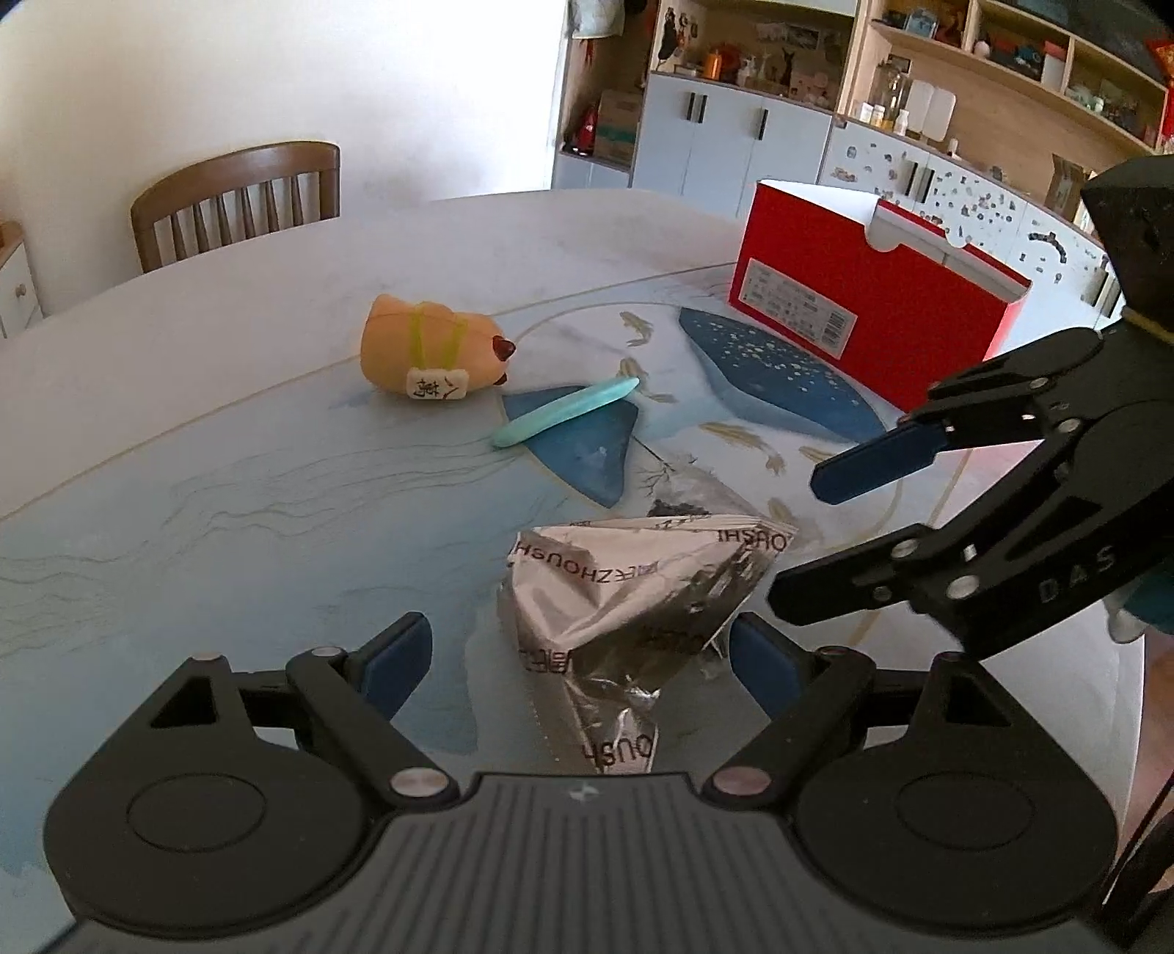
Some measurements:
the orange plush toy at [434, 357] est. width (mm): 48
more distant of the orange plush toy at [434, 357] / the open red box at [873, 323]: open red box
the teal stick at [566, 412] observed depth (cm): 27
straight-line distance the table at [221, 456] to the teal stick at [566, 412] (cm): 18
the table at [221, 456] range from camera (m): 0.23
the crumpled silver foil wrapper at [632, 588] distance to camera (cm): 14
